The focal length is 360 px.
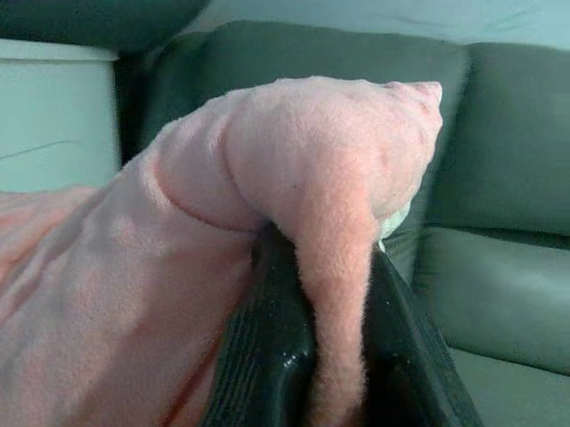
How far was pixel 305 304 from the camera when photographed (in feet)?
0.199

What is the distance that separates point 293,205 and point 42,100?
0.675 m

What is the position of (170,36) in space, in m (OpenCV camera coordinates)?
(-0.249, -0.376, 0.776)

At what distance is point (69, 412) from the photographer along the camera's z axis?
8.0cm

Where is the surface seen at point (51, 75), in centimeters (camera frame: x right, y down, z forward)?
(-38.9, -22.5, 59.8)

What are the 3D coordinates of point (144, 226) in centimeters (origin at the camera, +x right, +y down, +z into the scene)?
(-3.9, 0.4, 10.0)

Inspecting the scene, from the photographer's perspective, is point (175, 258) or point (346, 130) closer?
point (346, 130)

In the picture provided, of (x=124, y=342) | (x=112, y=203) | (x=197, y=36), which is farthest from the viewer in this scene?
(x=197, y=36)

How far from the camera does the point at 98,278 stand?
95mm

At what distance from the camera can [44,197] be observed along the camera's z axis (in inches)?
6.40

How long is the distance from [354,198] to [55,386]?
0.079 m

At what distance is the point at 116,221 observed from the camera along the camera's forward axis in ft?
0.348

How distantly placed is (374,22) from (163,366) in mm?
911

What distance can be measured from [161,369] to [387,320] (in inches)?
2.17

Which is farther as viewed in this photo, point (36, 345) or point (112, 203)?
point (112, 203)

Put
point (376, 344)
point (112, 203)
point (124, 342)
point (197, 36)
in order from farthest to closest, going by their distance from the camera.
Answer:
1. point (197, 36)
2. point (112, 203)
3. point (124, 342)
4. point (376, 344)

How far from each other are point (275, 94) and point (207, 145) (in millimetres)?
23

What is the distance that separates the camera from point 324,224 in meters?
0.062

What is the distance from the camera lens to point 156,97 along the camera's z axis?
2.836ft

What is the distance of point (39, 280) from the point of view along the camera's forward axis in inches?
4.34

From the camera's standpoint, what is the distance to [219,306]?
9.2cm

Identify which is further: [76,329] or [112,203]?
[112,203]
